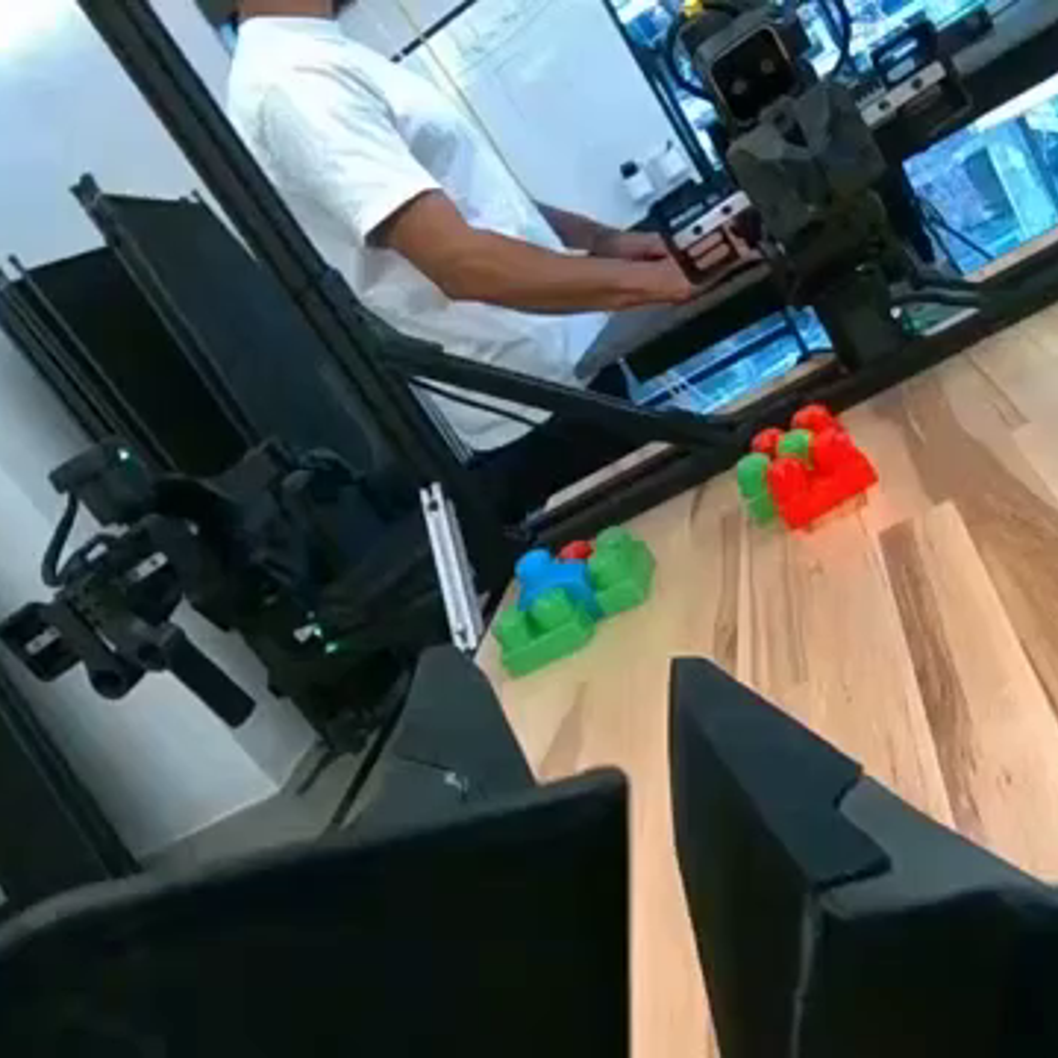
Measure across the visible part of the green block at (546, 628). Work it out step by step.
True size ≈ 6.2 cm
Endpoints: (503, 649), (583, 612)
Size in the image = √((583 − 503)² + (649 − 612)²) = 88 px
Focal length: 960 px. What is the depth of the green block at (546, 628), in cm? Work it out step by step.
Depth = focal length × true size / size in the image = 960 × 6.2 / 88 = 67.6 cm
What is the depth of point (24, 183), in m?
2.97
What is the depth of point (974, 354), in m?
0.68
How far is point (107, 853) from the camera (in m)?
3.08
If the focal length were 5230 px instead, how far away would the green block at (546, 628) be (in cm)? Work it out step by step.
Depth = focal length × true size / size in the image = 5230 × 6.2 / 88 = 368.5 cm
